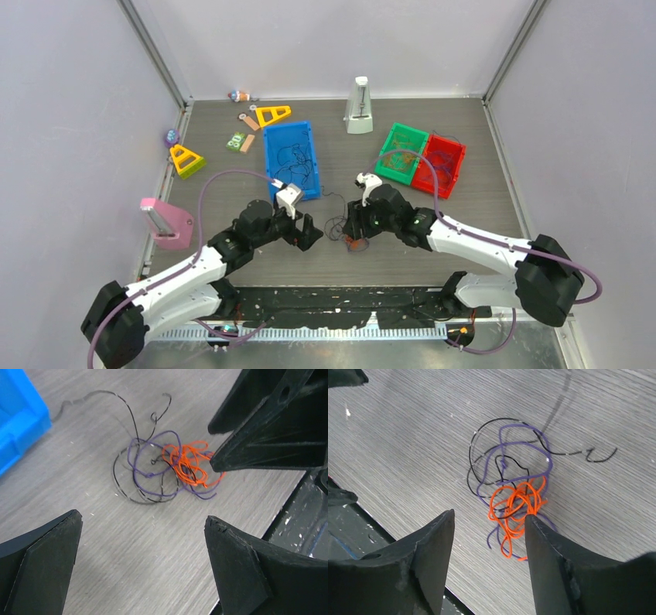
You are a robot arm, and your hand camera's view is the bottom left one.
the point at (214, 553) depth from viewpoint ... 130 millimetres
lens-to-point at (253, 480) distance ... 326 millimetres
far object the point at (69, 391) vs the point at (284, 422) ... The point at (69, 391)
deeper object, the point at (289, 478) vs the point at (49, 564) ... The point at (289, 478)
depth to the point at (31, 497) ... 218 millimetres
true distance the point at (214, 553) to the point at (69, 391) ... 250 millimetres
